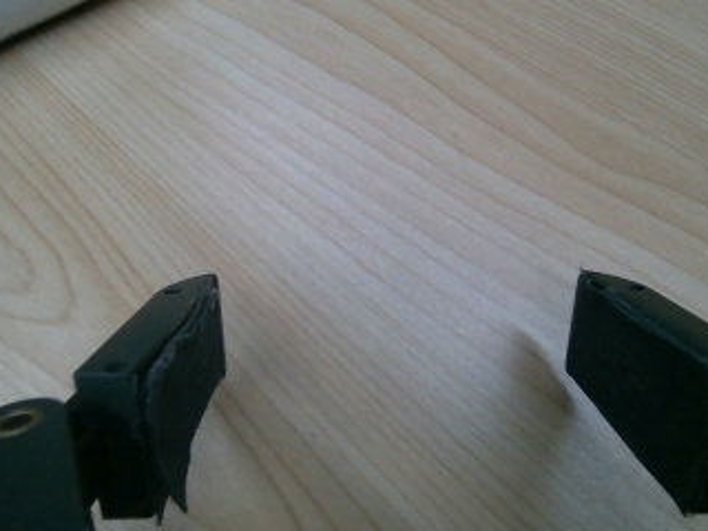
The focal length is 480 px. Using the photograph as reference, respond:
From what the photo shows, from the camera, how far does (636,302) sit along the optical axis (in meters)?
0.076

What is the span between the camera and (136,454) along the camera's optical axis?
0.061 m

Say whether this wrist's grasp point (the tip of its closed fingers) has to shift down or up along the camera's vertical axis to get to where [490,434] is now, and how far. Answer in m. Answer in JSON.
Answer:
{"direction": "down", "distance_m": 0.030}

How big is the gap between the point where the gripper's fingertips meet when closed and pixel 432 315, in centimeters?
1.1

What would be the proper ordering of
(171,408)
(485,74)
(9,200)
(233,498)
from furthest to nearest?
(485,74) → (9,200) → (233,498) → (171,408)

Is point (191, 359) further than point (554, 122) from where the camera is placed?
No

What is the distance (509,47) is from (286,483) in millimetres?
141

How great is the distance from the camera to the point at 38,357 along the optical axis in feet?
0.356

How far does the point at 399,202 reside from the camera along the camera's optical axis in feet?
0.417

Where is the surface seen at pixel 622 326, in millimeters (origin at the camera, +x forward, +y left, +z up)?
(76, -43, -10)

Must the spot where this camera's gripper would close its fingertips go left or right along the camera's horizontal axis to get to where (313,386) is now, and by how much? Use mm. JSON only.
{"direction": "left", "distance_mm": 18}

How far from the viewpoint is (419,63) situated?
0.148m

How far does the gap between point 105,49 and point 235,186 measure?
0.068 meters

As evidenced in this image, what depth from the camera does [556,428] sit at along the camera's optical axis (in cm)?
10.4

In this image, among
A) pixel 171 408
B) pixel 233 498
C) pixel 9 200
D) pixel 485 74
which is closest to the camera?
pixel 171 408

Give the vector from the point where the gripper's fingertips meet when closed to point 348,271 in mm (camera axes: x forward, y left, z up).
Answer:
(6, 11, 5)

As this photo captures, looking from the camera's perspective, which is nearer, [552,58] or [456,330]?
[456,330]

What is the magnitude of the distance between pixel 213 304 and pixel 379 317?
1.69 inches

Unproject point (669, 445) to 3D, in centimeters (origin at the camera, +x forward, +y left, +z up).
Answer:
(6.8, -4.5, -2.6)

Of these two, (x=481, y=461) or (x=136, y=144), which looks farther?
(x=136, y=144)

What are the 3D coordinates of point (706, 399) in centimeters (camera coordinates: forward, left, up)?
(6.1, -4.6, -1.7)

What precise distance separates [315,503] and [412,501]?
0.065 ft

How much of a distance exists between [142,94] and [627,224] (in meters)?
0.141

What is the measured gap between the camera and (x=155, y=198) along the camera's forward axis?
0.127 m

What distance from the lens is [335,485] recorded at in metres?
0.099

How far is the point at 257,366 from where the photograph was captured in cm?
10.8
